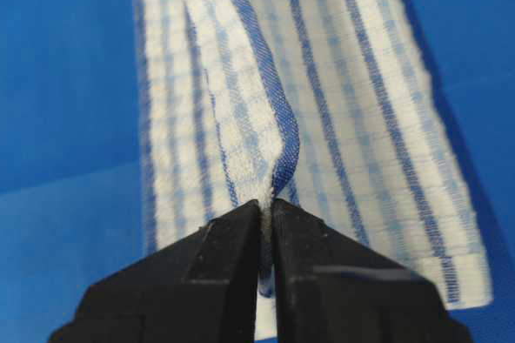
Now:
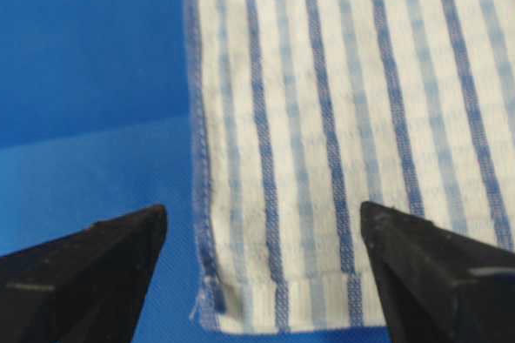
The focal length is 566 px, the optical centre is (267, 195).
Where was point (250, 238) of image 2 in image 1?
hidden
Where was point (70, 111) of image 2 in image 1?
[32, 160]
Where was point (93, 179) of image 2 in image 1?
[52, 218]
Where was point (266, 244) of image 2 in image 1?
hidden
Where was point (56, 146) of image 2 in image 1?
[20, 191]
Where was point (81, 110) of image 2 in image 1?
[41, 159]
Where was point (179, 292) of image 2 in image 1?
hidden
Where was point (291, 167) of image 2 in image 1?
[226, 195]
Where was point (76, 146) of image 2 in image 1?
[37, 190]
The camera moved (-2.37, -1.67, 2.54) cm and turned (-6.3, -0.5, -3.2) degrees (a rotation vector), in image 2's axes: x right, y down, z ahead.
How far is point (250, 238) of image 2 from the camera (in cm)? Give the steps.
In image 1: hidden, so can't triangulate
Estimated depth ≈ 21.0 cm
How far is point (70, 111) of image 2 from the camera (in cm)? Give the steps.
In image 1: (32, 160)
Lens distortion: small
Without the rotation = (32, 160) rotated by (6.3, 0.5, 3.2) degrees = (39, 84)
Parallax in x = 39 − 70 = -31 px
Pixels from centre = 39 − 267 = -228 px
Depth = (focal length × move right − pixels from centre × move ahead) / parallax = (566 × (-2.37) − (-228) × 2.54) / (-31) = (-1341.42 − (-579.12)) / (-31) = -762.3 / (-31) = 24.6 cm
